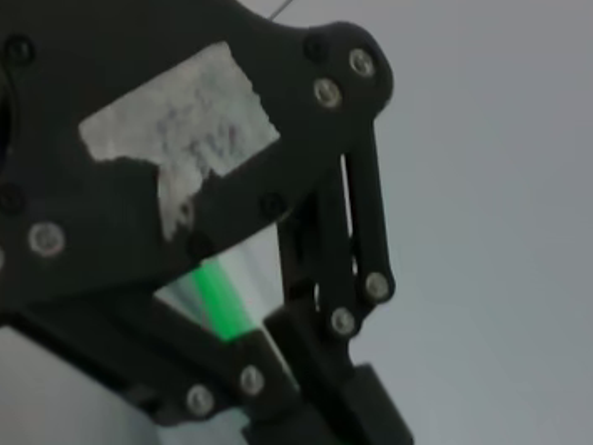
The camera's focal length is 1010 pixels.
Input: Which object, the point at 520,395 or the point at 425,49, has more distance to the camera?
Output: point at 425,49
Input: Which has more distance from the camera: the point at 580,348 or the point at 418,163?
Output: point at 418,163
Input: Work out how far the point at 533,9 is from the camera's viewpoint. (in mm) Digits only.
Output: 495
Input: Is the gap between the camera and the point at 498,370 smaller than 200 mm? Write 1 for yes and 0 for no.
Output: 0
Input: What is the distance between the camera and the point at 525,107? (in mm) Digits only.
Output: 486
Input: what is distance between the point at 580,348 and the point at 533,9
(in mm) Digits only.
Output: 165
